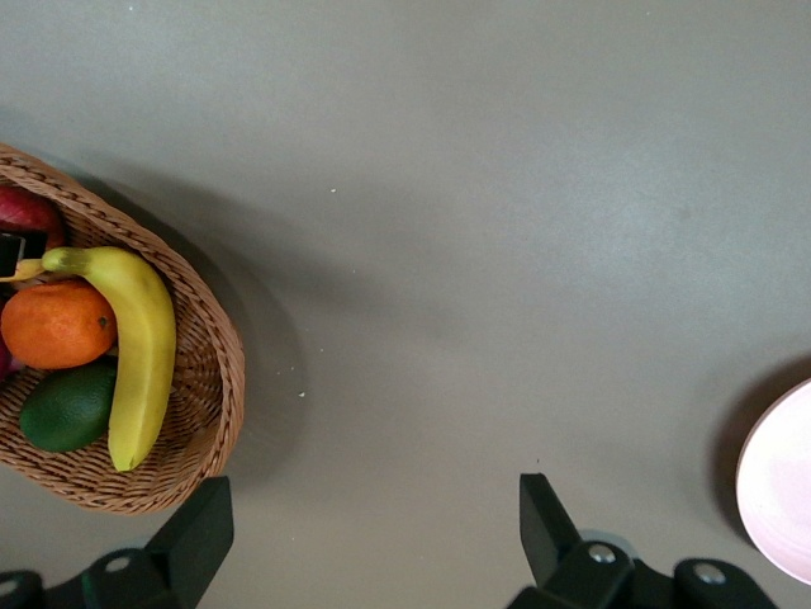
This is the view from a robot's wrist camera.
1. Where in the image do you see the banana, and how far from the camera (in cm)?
(141, 344), 38.5 centimetres
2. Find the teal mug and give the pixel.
teal mug not visible
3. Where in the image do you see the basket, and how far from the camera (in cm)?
(209, 382), 42.7 centimetres
